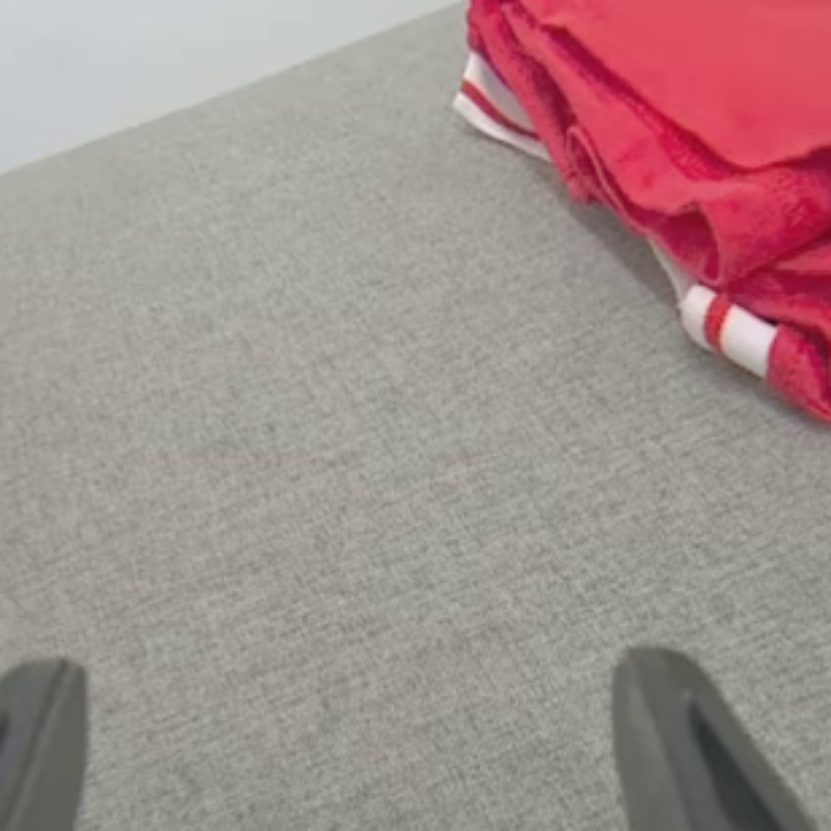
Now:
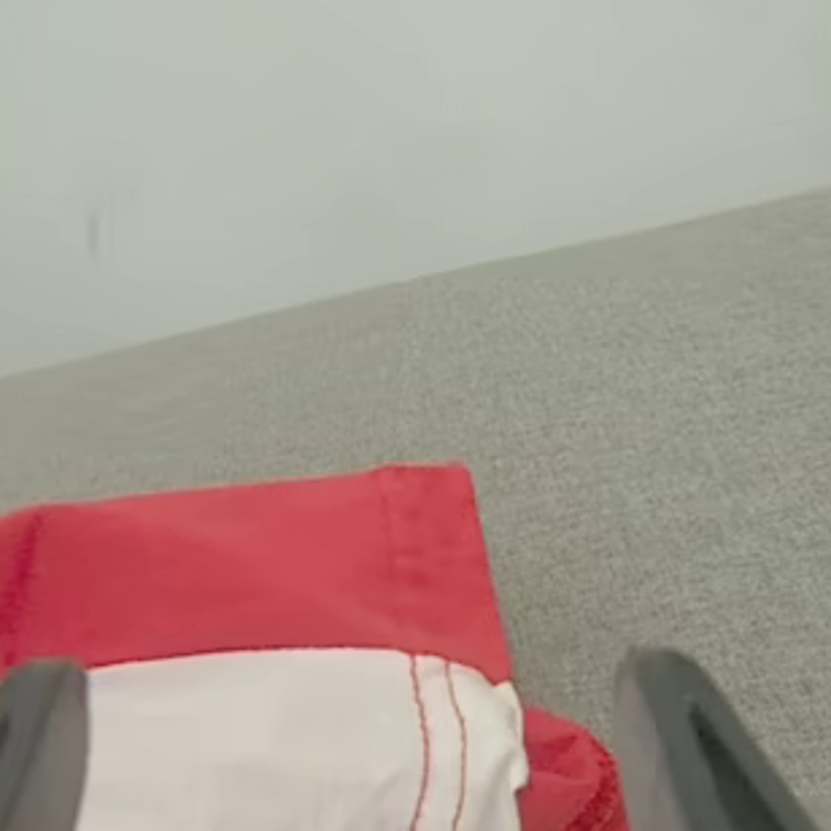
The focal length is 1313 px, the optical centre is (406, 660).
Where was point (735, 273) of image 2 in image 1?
[257, 117]
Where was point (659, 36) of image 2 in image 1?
out of view
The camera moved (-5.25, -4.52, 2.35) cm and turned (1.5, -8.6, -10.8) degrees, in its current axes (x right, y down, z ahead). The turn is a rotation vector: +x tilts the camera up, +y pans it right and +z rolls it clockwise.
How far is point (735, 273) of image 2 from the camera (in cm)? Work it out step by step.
In image 1: (257, 117)
Lens distortion: small
Corrected for the turn = (257, 117) rotated by (-1.5, 8.6, 10.8) degrees = (554, 157)
Shift in x = 554 − 735 = -181 px
Pixels from centre = 554 − 406 = 148 px
Depth = (focal length × move right − pixels from centre × move ahead) / shift = (1313 × (-5.25) − 148 × 2.35) / (-181) = (-6893.25 − 347.8) / (-181) = -7241.05 / (-181) = 40.0 cm
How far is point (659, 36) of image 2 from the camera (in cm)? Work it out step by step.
In image 1: out of view, so can't triangulate
Depth ≈ 58.1 cm
